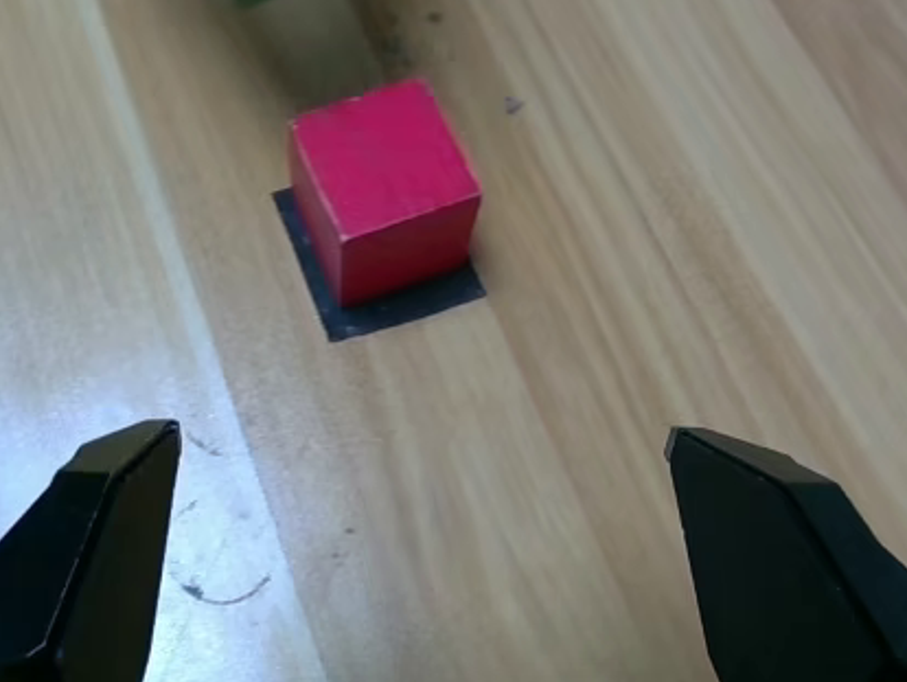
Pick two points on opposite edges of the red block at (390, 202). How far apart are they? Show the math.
True size ≈ 5.4 cm
Endpoints: (352, 99), (420, 280)
Size in the image = √((420 - 352)² + (280 - 99)²) = 193 px
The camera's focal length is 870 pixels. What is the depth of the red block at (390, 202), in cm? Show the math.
Distance = focal length · true size / size in the image = 870 · 5.4 / 193 = 24.3 cm
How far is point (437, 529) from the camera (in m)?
0.234
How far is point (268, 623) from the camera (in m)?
0.224
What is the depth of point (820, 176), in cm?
27.6
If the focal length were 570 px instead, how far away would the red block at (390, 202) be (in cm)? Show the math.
Distance = focal length · true size / size in the image = 570 · 5.4 / 193 = 15.9 cm
